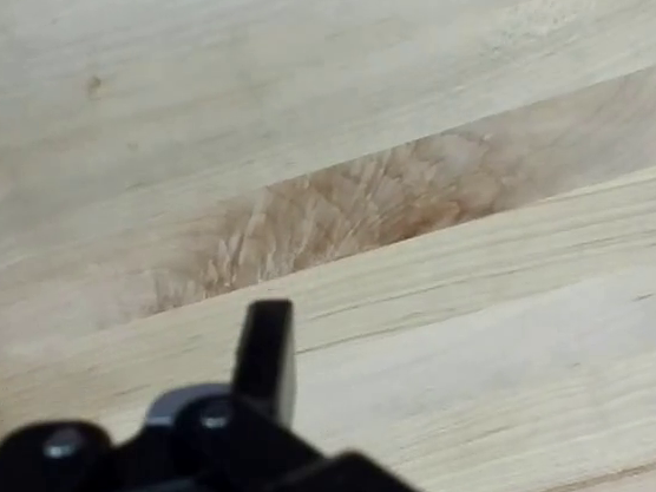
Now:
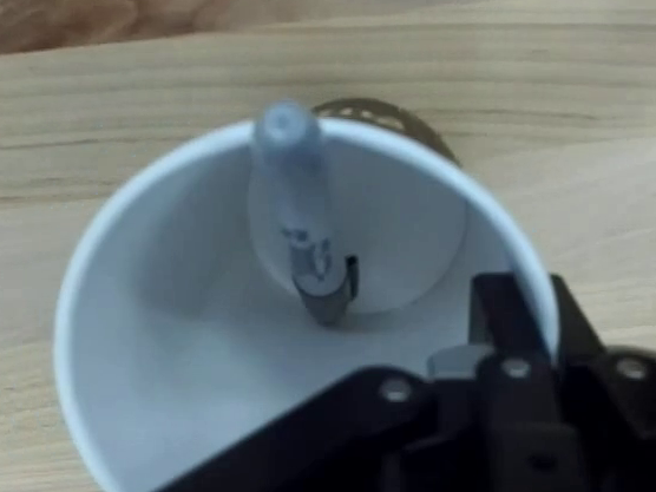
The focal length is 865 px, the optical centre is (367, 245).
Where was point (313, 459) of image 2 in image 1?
on the gripper
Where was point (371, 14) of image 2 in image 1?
[598, 183]
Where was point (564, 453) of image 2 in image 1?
on the gripper
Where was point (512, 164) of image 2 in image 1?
out of view
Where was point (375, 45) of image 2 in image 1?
[604, 200]
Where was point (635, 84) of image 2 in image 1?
out of view
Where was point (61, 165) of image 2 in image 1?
[421, 304]
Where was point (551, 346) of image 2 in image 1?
on the gripper
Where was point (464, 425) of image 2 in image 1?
on the gripper
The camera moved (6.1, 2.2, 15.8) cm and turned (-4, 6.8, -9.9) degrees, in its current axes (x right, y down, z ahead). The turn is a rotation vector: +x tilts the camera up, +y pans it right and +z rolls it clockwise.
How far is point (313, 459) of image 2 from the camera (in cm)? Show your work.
In image 1: it moves with the camera, so can't triangulate
Depth by eye: about 10.3 cm
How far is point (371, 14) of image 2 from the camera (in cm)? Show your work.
In image 1: (598, 183)
Lens distortion: small
With the camera's turn undone = (598, 183) rotated by (4, -6.8, 9.9) degrees = (505, 156)
Parallax in y = 156 - 14 = 142 px
Pixels from centre = 156 - 245 = -89 px
Depth = (focal length * move down - pixels from centre * move ahead) / parallax = (865 * 2.2 - (-89) * 15.8) / 142 = (1903 - (-1406.2)) / 142 = 3309.2 / 142 = 23.3 cm
